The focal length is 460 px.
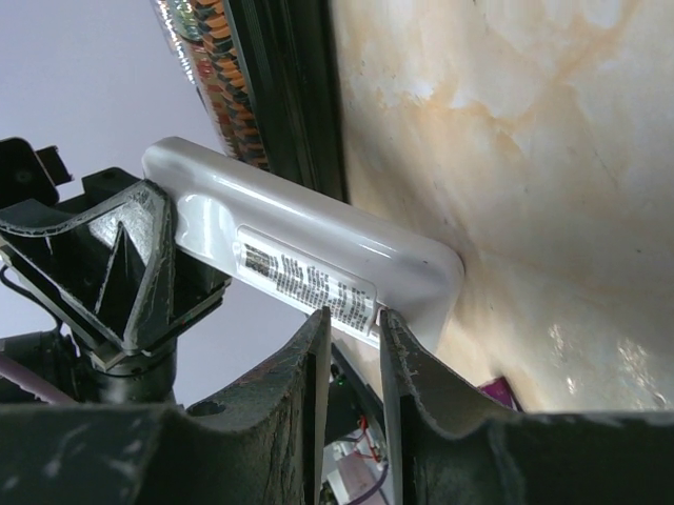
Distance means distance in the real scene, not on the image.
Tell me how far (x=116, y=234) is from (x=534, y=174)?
0.169 m

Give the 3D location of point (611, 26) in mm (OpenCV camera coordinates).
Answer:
(41, -33, 64)

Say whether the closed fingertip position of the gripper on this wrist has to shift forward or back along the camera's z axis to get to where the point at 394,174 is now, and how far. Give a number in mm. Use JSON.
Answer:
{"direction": "forward", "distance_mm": 19}

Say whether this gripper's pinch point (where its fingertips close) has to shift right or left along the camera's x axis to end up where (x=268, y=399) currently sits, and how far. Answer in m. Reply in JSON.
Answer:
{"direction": "left", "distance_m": 0.018}

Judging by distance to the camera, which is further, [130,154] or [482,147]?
[130,154]

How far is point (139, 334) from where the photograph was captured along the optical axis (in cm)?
20.3

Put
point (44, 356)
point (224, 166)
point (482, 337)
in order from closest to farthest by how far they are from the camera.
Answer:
1. point (482, 337)
2. point (224, 166)
3. point (44, 356)

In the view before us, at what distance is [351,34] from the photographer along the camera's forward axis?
0.506ft

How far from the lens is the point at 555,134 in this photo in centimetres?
8.4

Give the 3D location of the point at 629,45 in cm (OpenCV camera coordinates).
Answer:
(4.2, -3.0, 6.3)

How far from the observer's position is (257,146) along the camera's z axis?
8.07 inches

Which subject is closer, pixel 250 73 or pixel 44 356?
pixel 250 73

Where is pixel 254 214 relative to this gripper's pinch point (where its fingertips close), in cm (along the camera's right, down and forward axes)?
(-3.6, -3.5, 1.7)

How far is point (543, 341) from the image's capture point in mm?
116

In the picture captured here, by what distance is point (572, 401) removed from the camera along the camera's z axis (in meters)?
0.114

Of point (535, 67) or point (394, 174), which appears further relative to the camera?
point (394, 174)

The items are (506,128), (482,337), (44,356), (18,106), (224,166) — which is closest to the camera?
(506,128)

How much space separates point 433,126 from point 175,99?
0.658 m

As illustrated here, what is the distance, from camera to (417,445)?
0.238 ft

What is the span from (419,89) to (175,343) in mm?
235

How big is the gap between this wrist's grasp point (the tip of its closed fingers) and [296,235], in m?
0.036

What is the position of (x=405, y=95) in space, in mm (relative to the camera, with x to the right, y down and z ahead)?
(21, -47, 135)

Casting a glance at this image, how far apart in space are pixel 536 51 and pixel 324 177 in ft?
0.458

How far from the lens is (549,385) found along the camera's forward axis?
12.3 cm

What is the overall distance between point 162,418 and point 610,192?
3.03 inches

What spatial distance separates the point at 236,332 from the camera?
79.9 cm

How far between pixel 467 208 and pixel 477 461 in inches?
3.67
